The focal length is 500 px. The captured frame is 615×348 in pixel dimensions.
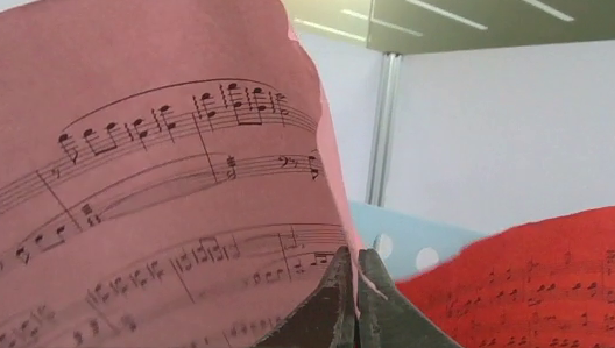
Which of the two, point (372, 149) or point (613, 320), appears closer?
point (613, 320)

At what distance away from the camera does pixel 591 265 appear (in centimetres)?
25.4

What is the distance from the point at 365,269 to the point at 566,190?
676 mm

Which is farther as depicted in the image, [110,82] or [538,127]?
[538,127]

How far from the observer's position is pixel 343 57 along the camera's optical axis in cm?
100.1

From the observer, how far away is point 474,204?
2.754 ft

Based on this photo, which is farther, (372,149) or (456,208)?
(372,149)

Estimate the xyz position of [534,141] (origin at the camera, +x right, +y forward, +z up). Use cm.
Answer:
(34.8, 74.2, 5.1)

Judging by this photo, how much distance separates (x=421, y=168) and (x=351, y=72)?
23.8 centimetres

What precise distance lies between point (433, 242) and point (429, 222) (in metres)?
0.01

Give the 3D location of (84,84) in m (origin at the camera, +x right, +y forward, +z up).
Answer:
(-0.060, 0.144, 0.024)

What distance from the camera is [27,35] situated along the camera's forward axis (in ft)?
0.47

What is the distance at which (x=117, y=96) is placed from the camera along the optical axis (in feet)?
0.47

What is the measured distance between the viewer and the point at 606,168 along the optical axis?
64.2cm

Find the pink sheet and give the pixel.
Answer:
(97, 213)

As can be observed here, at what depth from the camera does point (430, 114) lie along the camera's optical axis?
0.94 meters

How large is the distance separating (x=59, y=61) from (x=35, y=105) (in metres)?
0.01

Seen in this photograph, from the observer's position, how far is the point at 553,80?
0.72 metres
